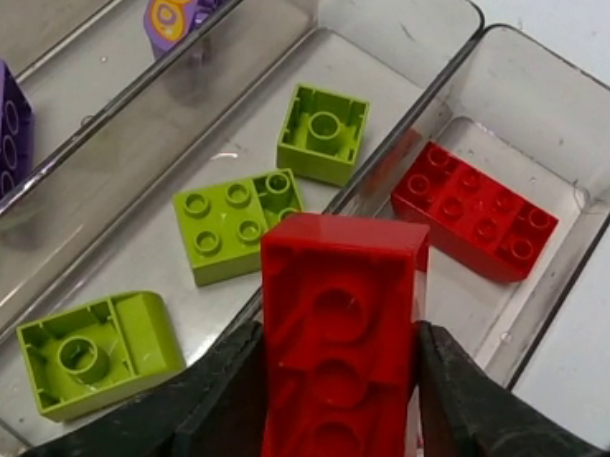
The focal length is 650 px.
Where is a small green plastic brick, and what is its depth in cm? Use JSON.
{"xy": [94, 355], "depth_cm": 21.7}
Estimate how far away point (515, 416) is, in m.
0.091
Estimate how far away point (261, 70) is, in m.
0.291
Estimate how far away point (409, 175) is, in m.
0.267
